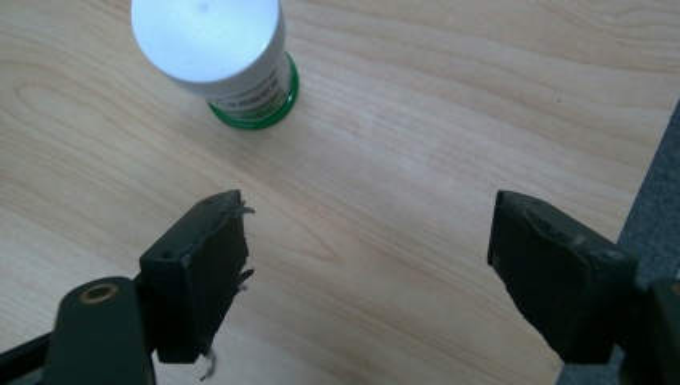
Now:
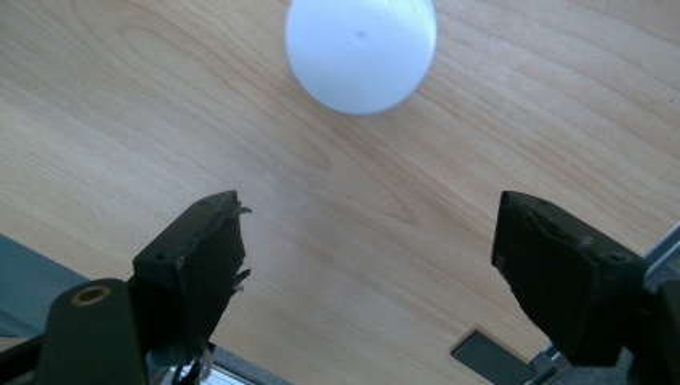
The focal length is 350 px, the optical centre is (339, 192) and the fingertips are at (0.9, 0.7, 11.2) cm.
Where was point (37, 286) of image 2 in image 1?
out of view
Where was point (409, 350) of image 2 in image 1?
out of view
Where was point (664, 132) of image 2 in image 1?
[566, 129]
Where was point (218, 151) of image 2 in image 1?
[109, 200]
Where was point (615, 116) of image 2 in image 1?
[512, 119]
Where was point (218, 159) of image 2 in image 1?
[109, 209]
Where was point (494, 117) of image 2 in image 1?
[397, 133]
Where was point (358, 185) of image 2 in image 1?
[265, 222]
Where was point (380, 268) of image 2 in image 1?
[305, 327]
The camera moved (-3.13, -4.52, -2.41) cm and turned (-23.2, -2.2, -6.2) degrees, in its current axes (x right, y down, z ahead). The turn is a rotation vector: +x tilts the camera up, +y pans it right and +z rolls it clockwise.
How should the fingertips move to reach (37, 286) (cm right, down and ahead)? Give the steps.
Match in image 1: out of view, so can't triangulate
Depth ~ 18.8 cm
Right of the camera ~ -16.4 cm
Down from the camera ~ 5.1 cm
Offset = (right, down, depth) - fingertips = (-16.4, 5.1, 18.8) - (0.9, 0.7, 11.2) = (-17.3, 4.4, 7.6) cm
Is that point where the fingertips would close? no
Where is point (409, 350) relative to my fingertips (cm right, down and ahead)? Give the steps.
Match in image 1: out of view, so can't triangulate
Depth ~ 19.1 cm
Right of the camera = (x - centre x) * depth / focal length = (409 - 339) * 19.1 / 350 = 3.8 cm
Down from the camera = (y - centre y) * depth / focal length = (350 - 192) * 19.1 / 350 = 8.6 cm
Offset = (right, down, depth) - fingertips = (3.8, 8.6, 19.1) - (0.9, 0.7, 11.2) = (2.9, 7.9, 7.9) cm
Is that point where the fingertips would close? no
